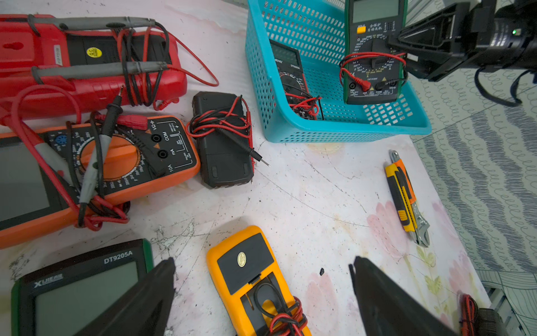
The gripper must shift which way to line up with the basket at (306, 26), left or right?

Right

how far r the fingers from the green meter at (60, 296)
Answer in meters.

About 0.170 meters

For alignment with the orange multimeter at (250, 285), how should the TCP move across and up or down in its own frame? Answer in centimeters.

Left 1.5 centimeters; down 10.4 centimeters

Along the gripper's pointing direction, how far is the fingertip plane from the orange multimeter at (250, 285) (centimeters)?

About 5.8 centimeters

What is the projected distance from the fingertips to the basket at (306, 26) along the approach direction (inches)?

About 15.4 inches

